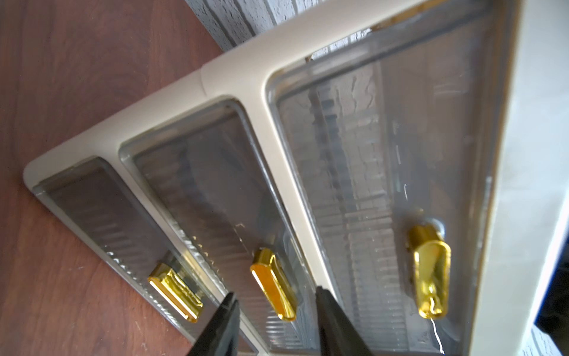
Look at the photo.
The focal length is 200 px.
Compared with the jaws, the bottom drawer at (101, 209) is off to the left.
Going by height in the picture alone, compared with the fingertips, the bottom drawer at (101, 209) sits higher.
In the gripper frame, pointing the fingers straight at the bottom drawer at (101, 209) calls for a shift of 10.3 centimeters to the left and 2.3 centimeters up.
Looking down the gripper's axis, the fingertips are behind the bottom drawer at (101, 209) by 3.3 centimeters.
